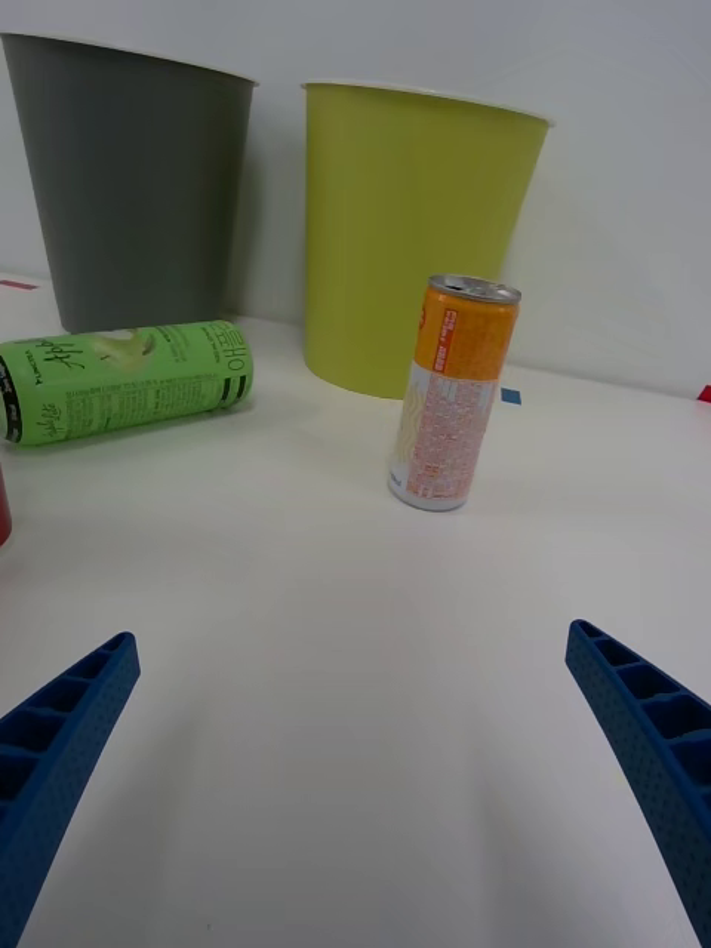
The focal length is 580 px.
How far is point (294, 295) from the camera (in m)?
0.665
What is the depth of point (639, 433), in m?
0.531
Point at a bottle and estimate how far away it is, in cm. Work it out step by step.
Location: (125, 381)
Opposite edges: (118, 332), (130, 428)
Size in the image = √((130 − 118)² + (428 − 332)²) = 97 px
True size ≈ 6.2 cm
Depth = focal length × true size / size in the image = 580 × 6.2 / 97 = 37.1 cm
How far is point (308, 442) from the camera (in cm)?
42.3
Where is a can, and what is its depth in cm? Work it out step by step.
Location: (451, 396)
Opposite edges: (425, 510), (477, 278)
Size in the image = √((477 − 425)² + (510 − 278)²) = 238 px
True size ≈ 13.9 cm
Depth = focal length × true size / size in the image = 580 × 13.9 / 238 = 33.9 cm
